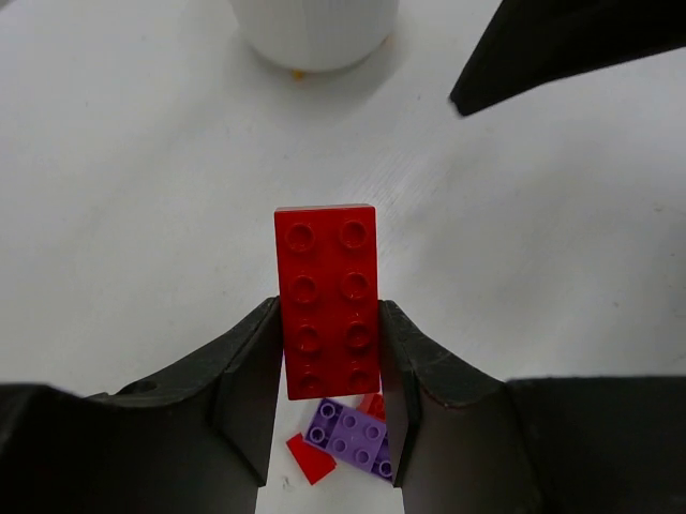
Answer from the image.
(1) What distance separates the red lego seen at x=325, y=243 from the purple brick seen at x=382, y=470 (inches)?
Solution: 7.6 inches
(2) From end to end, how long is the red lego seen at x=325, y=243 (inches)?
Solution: 2.4 inches
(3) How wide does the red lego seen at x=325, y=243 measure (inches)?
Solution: 1.2 inches
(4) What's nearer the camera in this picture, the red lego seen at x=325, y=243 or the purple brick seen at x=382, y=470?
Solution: the red lego
